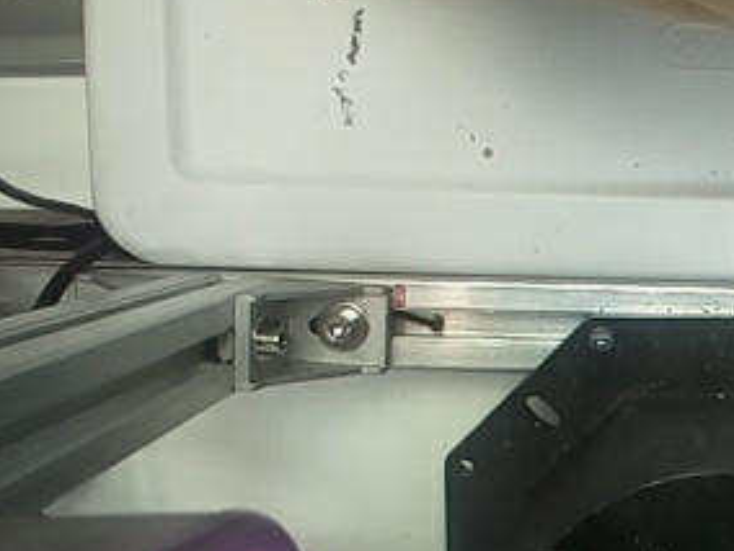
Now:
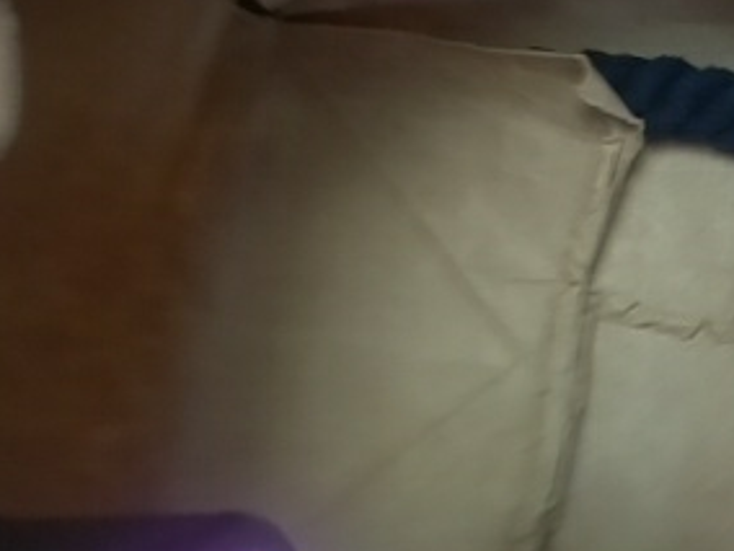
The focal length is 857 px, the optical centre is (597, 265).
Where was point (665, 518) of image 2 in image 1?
out of view
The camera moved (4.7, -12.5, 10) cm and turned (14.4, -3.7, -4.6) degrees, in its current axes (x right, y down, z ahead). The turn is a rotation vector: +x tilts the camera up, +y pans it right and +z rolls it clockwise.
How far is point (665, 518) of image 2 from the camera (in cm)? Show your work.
Match in image 1: out of view, so can't triangulate
Estimated depth ≈ 18.2 cm
